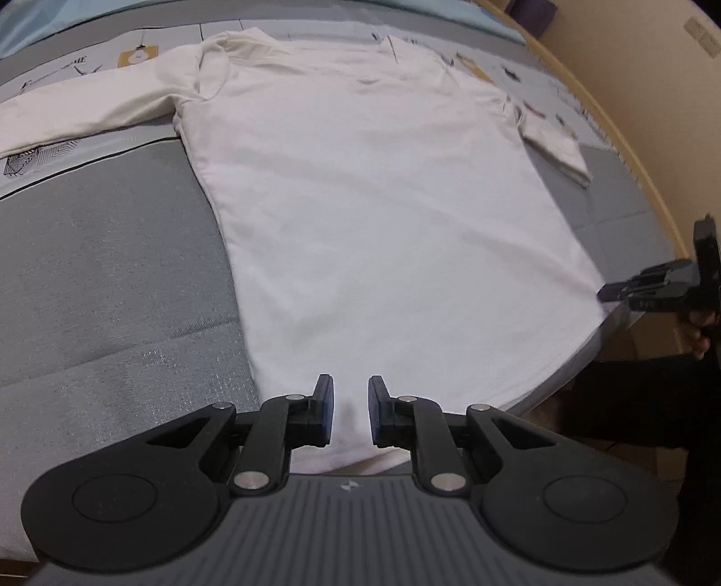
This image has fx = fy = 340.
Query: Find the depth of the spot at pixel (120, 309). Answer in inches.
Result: roughly 8.2 inches
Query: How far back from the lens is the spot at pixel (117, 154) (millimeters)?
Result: roughly 248 millimeters
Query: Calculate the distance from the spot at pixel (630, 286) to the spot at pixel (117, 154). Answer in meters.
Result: roughly 0.599 meters
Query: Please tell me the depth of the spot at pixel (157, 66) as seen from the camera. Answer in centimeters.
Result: roughly 30.0 centimeters
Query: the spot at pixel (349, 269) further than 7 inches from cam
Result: yep
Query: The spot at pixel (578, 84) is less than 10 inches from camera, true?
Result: nope
